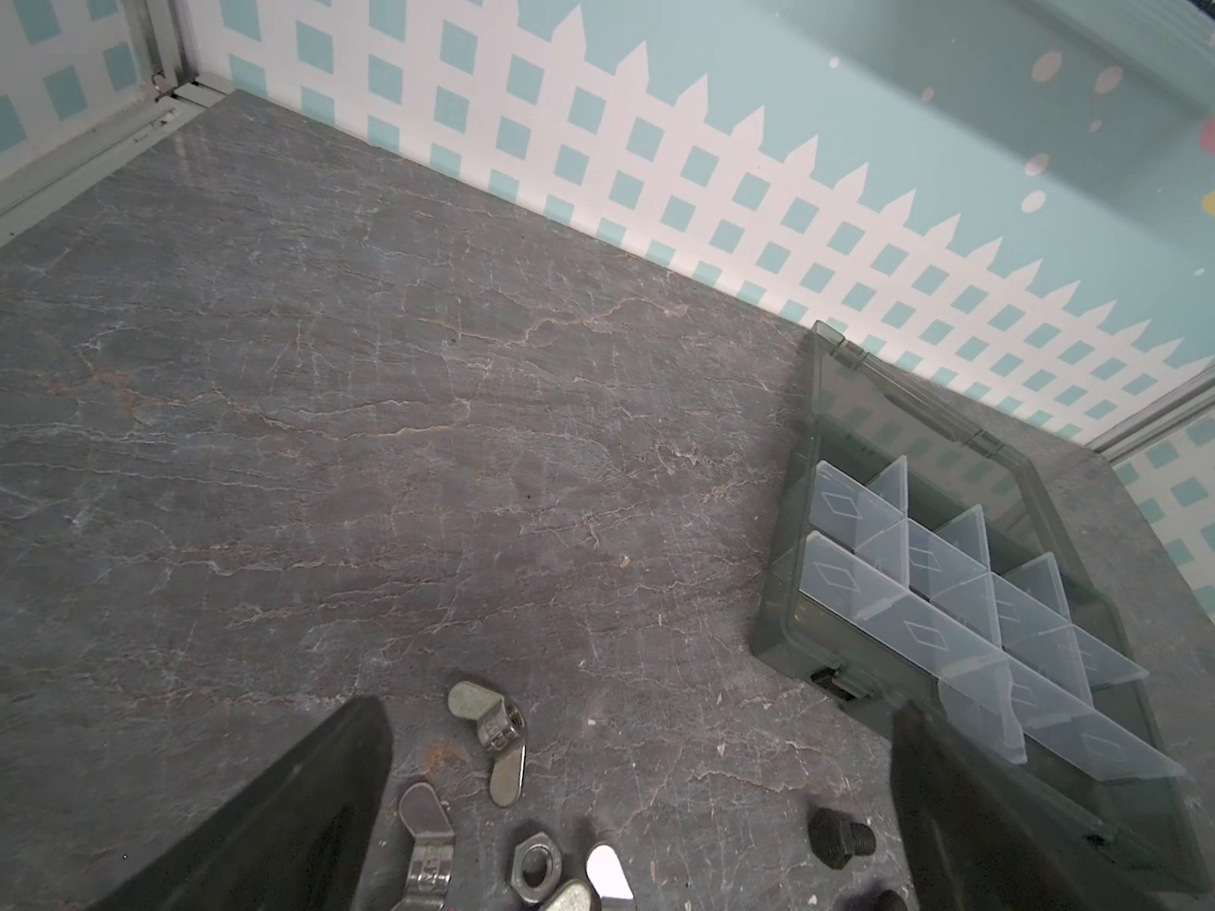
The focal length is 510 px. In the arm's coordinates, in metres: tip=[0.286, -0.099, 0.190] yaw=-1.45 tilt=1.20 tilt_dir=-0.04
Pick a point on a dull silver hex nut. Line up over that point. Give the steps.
Dull silver hex nut: at (535, 849)
Where the gripper would land: (471, 832)
Gap right in the image: about 0.028 m
Gap up in the image: about -0.005 m
Image right, in the arm's axes = (cos(yaw), sin(yaw)) = (cos(-1.45), sin(-1.45)) = (0.121, -0.993)
Image up, in the arm's axes = (-sin(yaw), cos(yaw)) = (0.993, 0.121)
Move = gap right * image right + gap up * image up = 0.028 * (0.121, -0.993) + (-0.005) * (0.993, 0.121) = (-0.002, -0.028) m
New position = tip + move = (0.286, -0.099) + (-0.002, -0.028) = (0.284, -0.127) m
Distance to move = sqrt((-0.002)^2 + (-0.028)^2) = 0.028 m
Lined up before the move (within 0.02 m)? 0.028 >= 0.02, so no
